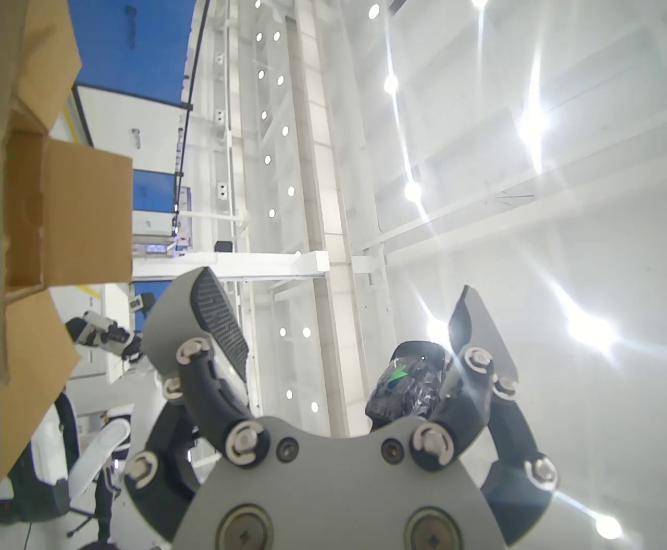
Operator: In three-dimensional space, how far apart are the surface at <276, 2> and the surface at <557, 55>?
(A) 43.9 ft (B) 80.7 ft (C) 23.8 ft (D) 13.0 ft
Robot: C
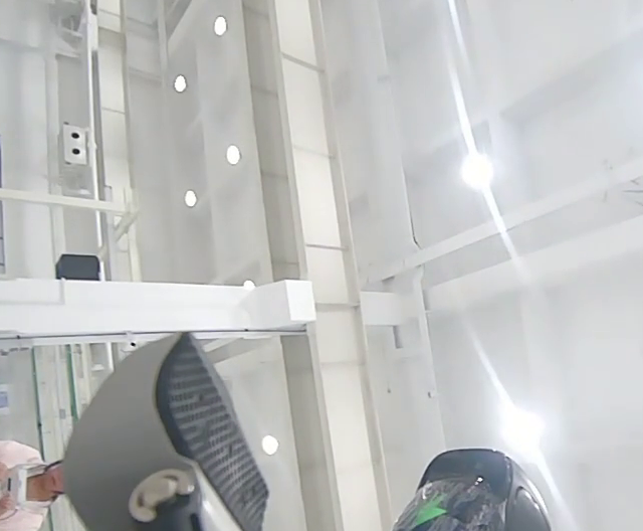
Operator: In three-dimensional space, how far apart are the surface at <328, 83> and the surface at <523, 263>?
(A) 20.5 ft (B) 11.9 ft
Robot: B
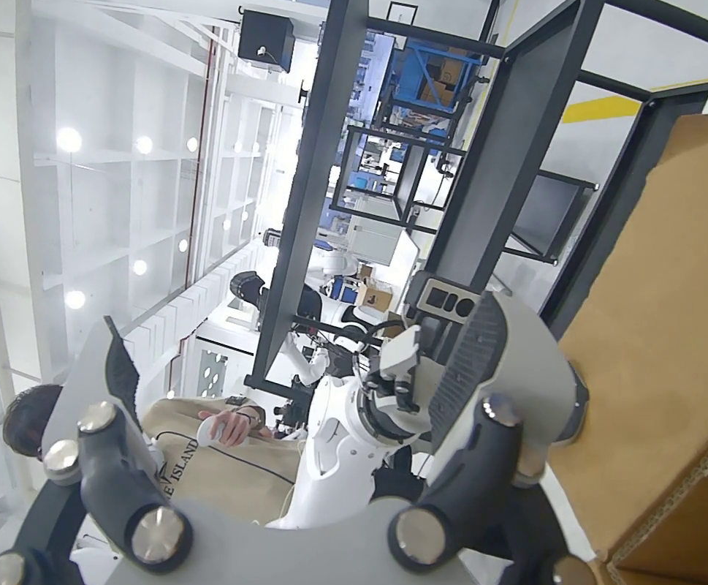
Operator: In three-dimensional space, how far apart are the surface at <9, 315> and the surface at <109, 363>?
(A) 14.4 ft (B) 7.6 ft (C) 4.0 ft (D) 27.4 ft
Robot: A
